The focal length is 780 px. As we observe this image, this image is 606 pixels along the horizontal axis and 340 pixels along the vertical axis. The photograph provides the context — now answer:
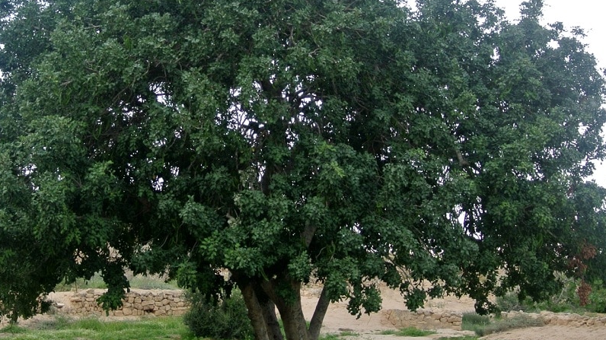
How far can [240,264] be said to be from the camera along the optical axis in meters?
10.4

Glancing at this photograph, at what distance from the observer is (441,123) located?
39.4ft

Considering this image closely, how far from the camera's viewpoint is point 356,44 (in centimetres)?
1237

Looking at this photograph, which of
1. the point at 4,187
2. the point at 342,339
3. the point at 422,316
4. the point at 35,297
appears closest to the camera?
the point at 4,187

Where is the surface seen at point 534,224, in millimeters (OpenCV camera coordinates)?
(3750, 875, 13015)

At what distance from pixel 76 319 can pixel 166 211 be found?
19.9 m

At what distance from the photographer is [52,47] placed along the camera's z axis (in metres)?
13.1

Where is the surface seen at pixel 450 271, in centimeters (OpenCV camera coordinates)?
(216, 149, 1171)

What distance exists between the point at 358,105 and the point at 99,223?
464 centimetres

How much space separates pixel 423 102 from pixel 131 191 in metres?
4.79

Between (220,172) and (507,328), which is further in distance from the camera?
(507,328)

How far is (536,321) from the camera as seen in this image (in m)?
29.3

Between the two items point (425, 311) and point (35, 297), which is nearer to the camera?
point (35, 297)

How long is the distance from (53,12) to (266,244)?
19.9 feet

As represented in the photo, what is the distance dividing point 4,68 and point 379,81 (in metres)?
6.69

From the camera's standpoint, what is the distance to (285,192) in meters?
11.6

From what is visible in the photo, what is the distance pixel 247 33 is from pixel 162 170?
2436 millimetres

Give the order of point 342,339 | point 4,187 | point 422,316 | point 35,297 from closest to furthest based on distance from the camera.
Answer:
point 4,187
point 35,297
point 342,339
point 422,316

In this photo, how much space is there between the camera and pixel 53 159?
10.5 meters

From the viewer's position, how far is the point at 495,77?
44.3 feet

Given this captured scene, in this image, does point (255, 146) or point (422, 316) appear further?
point (422, 316)

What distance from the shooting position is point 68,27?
12.3 m

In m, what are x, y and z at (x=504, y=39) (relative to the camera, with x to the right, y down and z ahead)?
(3.56, -2.31, 14.04)
